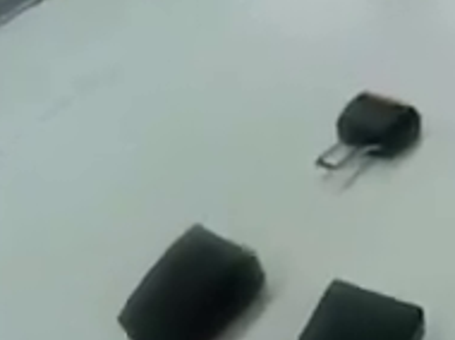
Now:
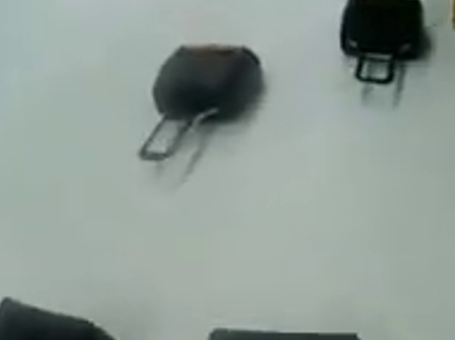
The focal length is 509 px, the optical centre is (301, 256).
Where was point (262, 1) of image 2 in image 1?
[437, 70]
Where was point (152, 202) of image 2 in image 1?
[315, 195]
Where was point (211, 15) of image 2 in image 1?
[395, 71]
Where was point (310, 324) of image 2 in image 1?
[399, 304]
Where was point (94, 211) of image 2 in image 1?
[271, 190]
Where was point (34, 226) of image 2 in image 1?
[223, 186]
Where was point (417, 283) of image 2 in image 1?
out of view
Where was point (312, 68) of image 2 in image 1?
out of view
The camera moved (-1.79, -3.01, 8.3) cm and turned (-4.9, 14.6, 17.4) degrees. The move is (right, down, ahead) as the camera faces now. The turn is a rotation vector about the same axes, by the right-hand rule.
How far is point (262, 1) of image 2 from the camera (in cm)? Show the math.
Match in image 1: (437, 70)
Lens distortion: too large to triangulate
Estimated depth: about 34.8 cm
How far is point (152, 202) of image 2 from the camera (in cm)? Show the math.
Match in image 1: (315, 195)
Lens distortion: too large to triangulate
Estimated depth: about 23.9 cm
